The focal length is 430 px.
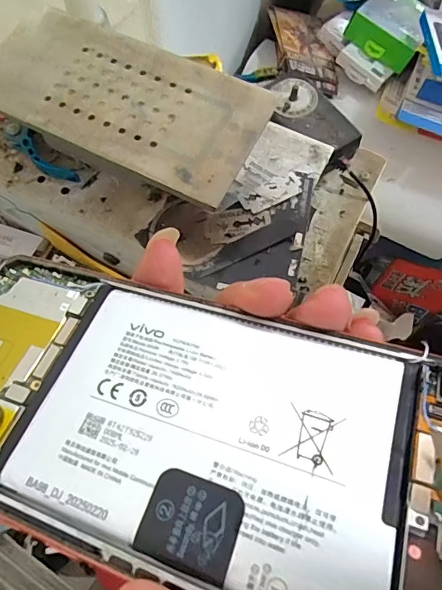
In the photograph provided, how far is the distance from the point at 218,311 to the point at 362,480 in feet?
0.199

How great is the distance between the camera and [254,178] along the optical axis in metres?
0.285

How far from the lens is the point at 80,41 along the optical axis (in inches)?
10.09

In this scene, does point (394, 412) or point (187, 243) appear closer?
point (394, 412)

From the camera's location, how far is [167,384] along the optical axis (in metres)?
0.123

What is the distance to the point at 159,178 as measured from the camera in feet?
0.746

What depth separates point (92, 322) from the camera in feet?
0.455

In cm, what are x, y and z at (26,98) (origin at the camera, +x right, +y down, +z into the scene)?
(-11.3, -11.4, 24.4)

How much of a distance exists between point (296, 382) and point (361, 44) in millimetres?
926

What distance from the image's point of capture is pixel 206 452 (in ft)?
0.364

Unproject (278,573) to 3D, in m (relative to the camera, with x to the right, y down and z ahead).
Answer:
(0.012, 0.059, 0.095)

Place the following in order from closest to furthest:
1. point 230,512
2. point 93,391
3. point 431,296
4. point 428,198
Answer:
point 230,512
point 93,391
point 428,198
point 431,296

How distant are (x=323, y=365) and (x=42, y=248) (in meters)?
0.278

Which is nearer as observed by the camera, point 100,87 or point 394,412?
point 394,412

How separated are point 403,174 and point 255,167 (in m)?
0.694

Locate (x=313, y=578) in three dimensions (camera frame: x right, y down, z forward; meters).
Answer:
(0.019, 0.059, 0.094)

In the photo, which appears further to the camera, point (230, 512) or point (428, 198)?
point (428, 198)

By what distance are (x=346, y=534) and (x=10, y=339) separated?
0.366 feet

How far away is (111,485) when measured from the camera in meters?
0.109

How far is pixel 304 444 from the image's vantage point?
0.360 ft

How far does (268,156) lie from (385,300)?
1.062m

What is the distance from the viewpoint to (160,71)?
0.818ft

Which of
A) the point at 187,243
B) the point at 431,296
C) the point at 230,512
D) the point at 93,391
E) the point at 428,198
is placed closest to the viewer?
the point at 230,512
